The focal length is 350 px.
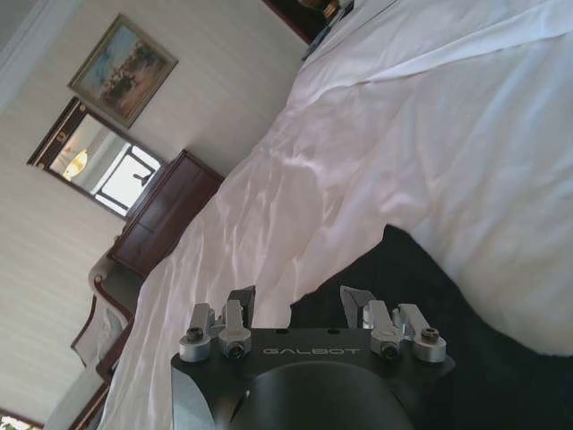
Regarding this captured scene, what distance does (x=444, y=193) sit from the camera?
36.6 cm

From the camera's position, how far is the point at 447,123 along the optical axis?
41.9cm

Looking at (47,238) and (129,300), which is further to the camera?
(47,238)

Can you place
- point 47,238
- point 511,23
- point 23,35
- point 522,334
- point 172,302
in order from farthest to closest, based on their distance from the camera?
point 47,238
point 23,35
point 172,302
point 511,23
point 522,334

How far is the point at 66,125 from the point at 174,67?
109.9 centimetres

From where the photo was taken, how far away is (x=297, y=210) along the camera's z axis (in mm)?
660

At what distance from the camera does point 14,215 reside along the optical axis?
3.208 m

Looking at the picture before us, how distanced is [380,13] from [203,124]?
2.847 meters

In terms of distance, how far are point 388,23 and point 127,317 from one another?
9.507 ft

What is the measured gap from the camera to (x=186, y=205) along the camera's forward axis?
309.9 cm

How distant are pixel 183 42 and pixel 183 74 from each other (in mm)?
286

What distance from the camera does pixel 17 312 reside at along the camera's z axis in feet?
11.118

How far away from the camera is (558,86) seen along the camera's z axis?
31.6cm

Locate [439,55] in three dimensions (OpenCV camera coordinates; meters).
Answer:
(0.232, -0.240, 0.517)

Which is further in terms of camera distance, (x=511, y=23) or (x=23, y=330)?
(x=23, y=330)

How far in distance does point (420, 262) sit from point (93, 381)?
11.111 ft

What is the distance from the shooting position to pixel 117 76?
316.8 centimetres

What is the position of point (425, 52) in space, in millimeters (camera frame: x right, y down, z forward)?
(226, -261, 550)

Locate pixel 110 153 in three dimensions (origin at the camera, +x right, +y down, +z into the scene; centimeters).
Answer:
(-160.9, -59.5, 325.7)

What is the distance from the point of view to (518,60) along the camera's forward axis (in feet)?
1.247

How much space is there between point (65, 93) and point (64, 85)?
0.226 feet

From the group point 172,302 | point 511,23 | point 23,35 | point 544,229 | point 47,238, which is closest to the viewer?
point 544,229

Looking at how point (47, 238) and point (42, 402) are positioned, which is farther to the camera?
point (42, 402)
